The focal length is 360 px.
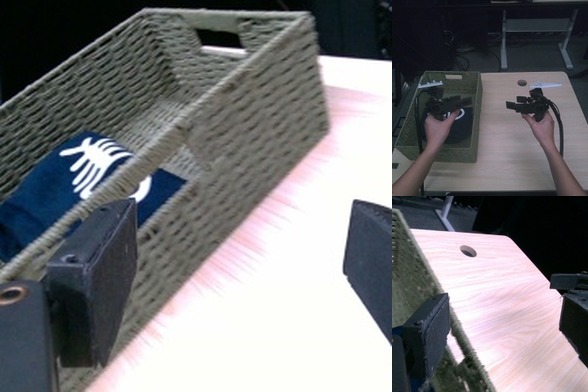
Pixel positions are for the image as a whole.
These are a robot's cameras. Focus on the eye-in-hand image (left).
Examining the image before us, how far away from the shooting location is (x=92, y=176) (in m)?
0.359

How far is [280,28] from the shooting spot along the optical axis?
0.316m

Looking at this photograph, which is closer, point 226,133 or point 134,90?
point 226,133

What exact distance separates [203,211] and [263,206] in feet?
0.228

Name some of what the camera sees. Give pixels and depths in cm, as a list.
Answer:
- basket wall (253, 115): 28.3 cm

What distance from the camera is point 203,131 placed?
0.256m

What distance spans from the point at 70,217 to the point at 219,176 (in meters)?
0.119

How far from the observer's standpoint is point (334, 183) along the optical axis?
12.22 inches

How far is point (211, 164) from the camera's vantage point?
0.887 feet

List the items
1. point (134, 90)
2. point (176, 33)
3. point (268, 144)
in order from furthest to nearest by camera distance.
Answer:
point (134, 90) > point (176, 33) > point (268, 144)

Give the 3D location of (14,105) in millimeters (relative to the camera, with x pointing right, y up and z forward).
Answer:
(-201, 100, 397)

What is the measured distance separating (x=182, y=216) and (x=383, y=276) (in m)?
0.197

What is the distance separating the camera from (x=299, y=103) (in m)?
0.313

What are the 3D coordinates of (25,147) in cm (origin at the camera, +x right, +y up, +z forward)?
(-19.8, 5.6, 41.9)

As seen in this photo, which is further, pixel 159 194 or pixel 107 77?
pixel 107 77

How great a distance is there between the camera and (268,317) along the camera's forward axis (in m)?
0.251

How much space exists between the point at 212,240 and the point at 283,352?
104mm

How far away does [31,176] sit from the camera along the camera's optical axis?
0.398 meters
